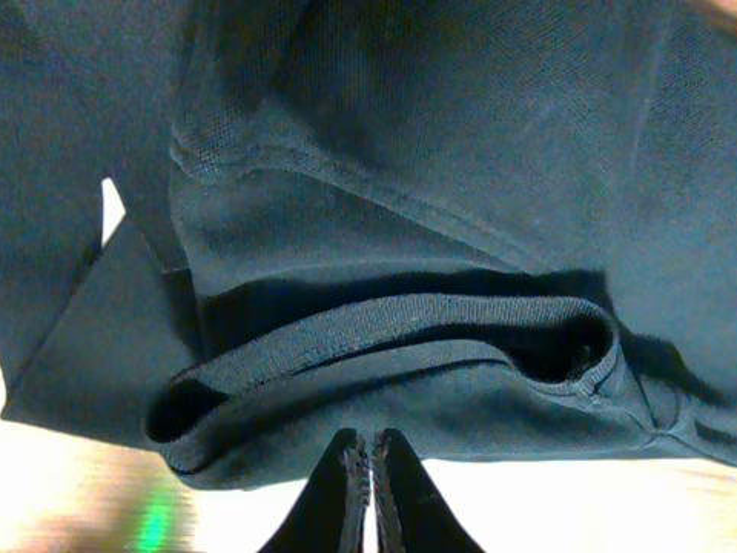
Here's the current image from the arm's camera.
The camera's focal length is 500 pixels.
The spot at 11,28 sits 122mm from the camera.
Seen from the camera, the spot at 682,214 lies at a depth of 142mm.
In camera coordinates, the spot at 344,155 has a depth of 116mm.
In this photo, of the spot at 19,97 and the spot at 131,530, the one closer to the camera is the spot at 19,97.
The scene depth at the spot at 146,203 is 142mm.
Measured in 3D, the distance from the spot at 146,203 to the spot at 19,97 is 40mm.
